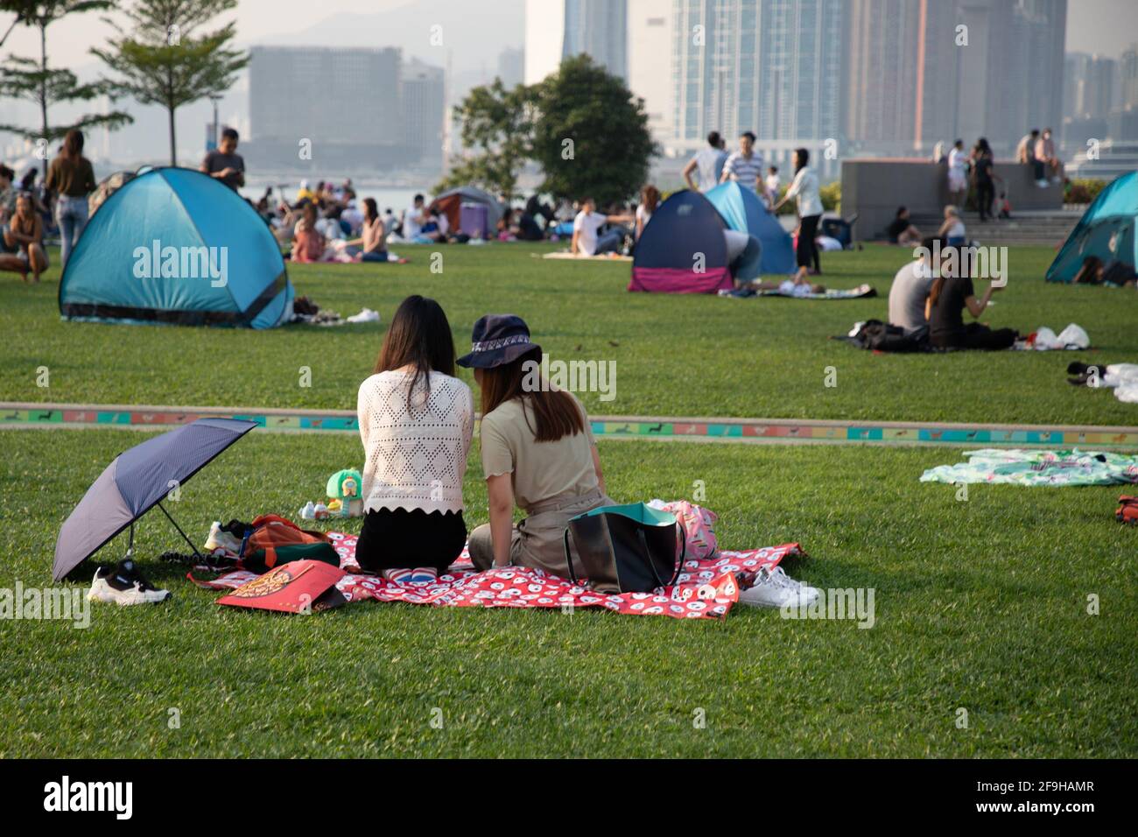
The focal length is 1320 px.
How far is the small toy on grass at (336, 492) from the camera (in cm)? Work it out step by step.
Opposite edges: (300, 508), (363, 508)
Actual size across the line of sight ~ 33.1 cm
Size in the image = 363 - 300 = 63 px
Distance = focal length * actual size / size in the image = 1320 * 33.1 / 63 = 693.5 cm
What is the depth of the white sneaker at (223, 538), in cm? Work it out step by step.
Opposite edges: (204, 544), (242, 544)
Actual size across the line of sight ~ 17.4 cm
Size in the image = 242 - 204 = 38 px
Distance = focal length * actual size / size in the image = 1320 * 17.4 / 38 = 604.4 cm
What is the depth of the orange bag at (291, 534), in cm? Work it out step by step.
Opposite edges: (242, 553), (329, 539)
Actual size across the line of sight ~ 39.3 cm
Size in the image = sqrt((329 - 242)**2 + (553 - 539)**2) = 88 px
Distance = focal length * actual size / size in the image = 1320 * 39.3 / 88 = 589.5 cm
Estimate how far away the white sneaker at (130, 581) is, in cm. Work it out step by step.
Opposite edges: (91, 582), (170, 593)
Actual size across the line of sight ~ 32.1 cm
Size in the image = sqrt((170 - 91)**2 + (593 - 582)**2) = 80 px
Distance = focal length * actual size / size in the image = 1320 * 32.1 / 80 = 529.6 cm
